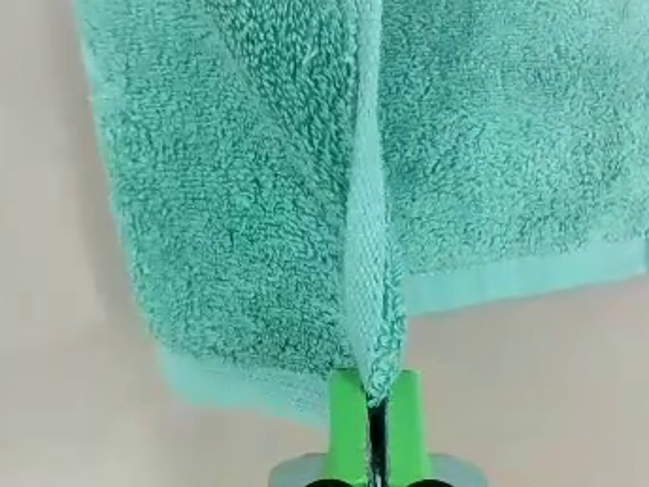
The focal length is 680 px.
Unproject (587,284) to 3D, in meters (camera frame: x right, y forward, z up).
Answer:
(0.107, 0.262, -0.017)

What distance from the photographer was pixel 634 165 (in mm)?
247

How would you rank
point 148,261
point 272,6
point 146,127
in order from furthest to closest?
point 148,261, point 146,127, point 272,6

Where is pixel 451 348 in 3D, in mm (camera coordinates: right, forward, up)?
(51, 267, -42)

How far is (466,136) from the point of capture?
0.24 metres

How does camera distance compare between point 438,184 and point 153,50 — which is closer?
point 153,50

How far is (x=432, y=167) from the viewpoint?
0.24 m

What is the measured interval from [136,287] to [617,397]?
8.42 inches

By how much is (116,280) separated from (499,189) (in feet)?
0.47

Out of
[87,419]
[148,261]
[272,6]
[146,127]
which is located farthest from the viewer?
[87,419]

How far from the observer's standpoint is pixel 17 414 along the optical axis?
25.9cm

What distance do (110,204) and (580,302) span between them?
0.19 metres

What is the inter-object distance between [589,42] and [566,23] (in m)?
0.01

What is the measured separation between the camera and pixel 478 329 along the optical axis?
0.27 meters

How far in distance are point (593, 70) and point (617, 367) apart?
0.13m

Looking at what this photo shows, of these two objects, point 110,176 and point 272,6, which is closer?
point 272,6

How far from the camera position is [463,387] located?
0.28 meters

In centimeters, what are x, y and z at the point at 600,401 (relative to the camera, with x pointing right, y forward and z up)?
(12.5, 28.6, -7.2)

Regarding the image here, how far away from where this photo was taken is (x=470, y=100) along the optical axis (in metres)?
0.23

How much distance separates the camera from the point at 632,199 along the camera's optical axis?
0.828ft

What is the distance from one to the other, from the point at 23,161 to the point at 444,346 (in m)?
0.17

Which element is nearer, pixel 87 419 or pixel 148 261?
pixel 148 261

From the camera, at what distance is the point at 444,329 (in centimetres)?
26.4
